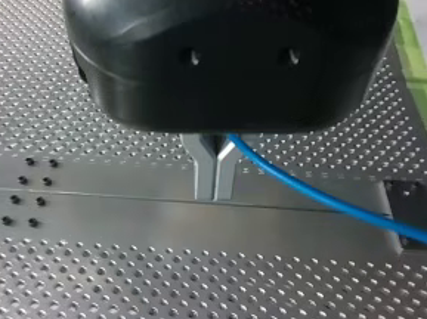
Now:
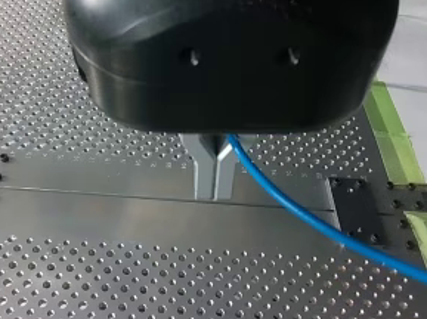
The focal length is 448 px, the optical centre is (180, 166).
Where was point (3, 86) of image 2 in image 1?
[50, 92]
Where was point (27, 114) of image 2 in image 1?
[74, 120]
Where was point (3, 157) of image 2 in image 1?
[52, 162]
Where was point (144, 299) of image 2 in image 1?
[193, 305]
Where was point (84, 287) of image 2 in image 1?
[134, 291]
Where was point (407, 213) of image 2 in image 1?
out of view
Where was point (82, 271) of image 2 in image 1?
[130, 275]
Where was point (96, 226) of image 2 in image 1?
[144, 231]
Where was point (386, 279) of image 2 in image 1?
out of view
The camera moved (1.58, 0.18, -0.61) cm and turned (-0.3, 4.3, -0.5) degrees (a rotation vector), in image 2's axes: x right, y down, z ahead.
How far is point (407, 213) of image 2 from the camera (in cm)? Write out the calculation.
Match in image 1: out of view, so can't triangulate
Estimated depth: about 56.4 cm
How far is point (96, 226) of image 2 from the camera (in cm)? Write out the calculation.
Match in image 1: (144, 231)
Lens distortion: small
Corrected for the turn = (144, 231) rotated by (0.3, -4.3, 0.5) degrees = (109, 229)
Disparity in x = 109 - 96 = 13 px
Pixels from centre = 109 - 180 = -71 px
Depth = (focal length * move right - pixels from centre * move ahead) / disparity = (448 * 1.58 - (-71) * (-0.61)) / 13 = (707.84 - 43.31) / 13 = 664.53 / 13 = 51.1 cm
